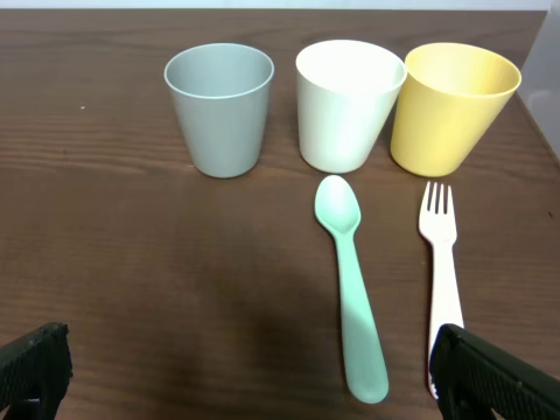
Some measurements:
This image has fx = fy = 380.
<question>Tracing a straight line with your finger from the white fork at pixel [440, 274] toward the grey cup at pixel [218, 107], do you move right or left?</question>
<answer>left</answer>
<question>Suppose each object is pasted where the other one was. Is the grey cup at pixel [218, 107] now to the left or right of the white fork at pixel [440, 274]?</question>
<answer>right</answer>
